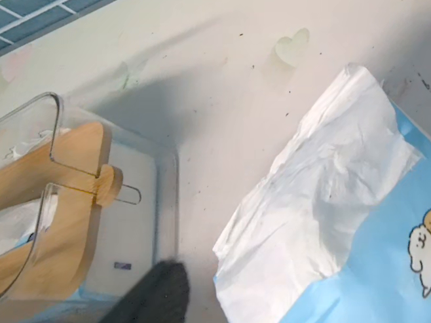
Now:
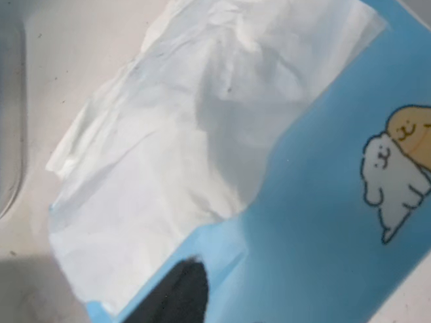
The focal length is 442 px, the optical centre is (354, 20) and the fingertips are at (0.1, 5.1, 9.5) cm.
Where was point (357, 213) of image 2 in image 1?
[406, 276]
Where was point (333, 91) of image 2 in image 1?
[390, 198]
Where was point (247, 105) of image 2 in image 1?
[340, 206]
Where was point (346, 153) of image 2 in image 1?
[399, 237]
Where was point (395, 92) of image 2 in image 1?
[427, 199]
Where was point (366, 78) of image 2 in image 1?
[409, 190]
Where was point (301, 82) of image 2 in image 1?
[371, 193]
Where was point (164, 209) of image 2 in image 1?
[291, 271]
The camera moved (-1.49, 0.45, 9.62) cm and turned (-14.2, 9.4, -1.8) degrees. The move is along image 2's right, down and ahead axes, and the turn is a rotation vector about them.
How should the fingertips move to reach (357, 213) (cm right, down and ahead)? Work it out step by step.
Same point in image 1: (406, 276)
Lens distortion: small, but non-square pixels can throw off triangulation
Estimated depth ~ 10.9 cm
Right of the camera ~ 0.1 cm
Down from the camera ~ 4.4 cm
From the fingertips = (right, down, depth) - fingertips = (0.1, 4.4, 10.9) - (0.1, 5.1, 9.5) = (0.0, -0.7, 1.4) cm
If I closed now, would that point be between the fingertips? no
